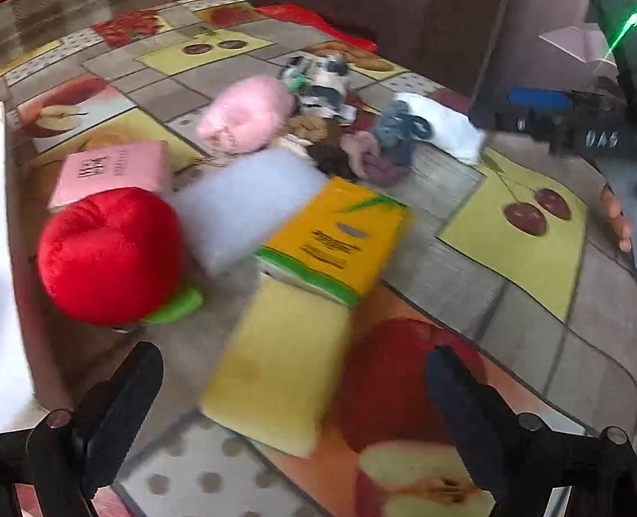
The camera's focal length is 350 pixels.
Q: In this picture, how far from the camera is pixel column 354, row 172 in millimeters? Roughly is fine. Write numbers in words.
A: two hundred twenty-four millimetres
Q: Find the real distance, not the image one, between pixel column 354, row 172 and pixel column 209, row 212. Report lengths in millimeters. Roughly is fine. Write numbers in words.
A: ninety-nine millimetres
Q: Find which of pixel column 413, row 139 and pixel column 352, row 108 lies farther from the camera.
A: pixel column 352, row 108
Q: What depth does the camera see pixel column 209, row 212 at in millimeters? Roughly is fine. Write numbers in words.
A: one hundred seventy-four millimetres
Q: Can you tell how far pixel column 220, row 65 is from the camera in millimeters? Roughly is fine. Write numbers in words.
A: three hundred thirty-seven millimetres
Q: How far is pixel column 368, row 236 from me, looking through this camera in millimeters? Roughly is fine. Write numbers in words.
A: one hundred sixty-three millimetres
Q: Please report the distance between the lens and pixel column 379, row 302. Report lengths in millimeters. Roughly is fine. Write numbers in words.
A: one hundred seventy-four millimetres
